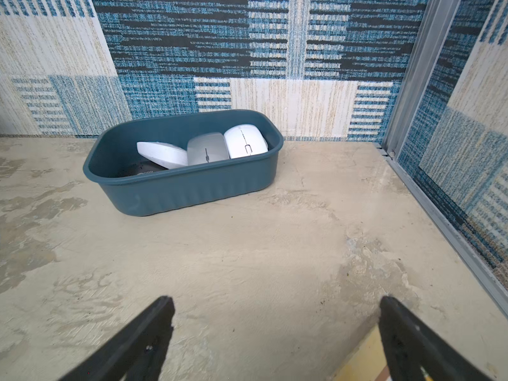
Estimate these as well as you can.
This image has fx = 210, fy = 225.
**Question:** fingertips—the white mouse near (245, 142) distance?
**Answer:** 26.5 cm

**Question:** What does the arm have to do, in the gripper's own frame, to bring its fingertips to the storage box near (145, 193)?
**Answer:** left by 15.9 cm; down by 3.2 cm; forward by 16.4 cm

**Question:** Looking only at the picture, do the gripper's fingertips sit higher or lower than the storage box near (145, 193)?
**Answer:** lower

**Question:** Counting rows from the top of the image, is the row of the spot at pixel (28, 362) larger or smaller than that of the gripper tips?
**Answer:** larger

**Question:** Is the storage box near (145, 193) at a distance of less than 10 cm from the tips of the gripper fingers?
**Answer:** no

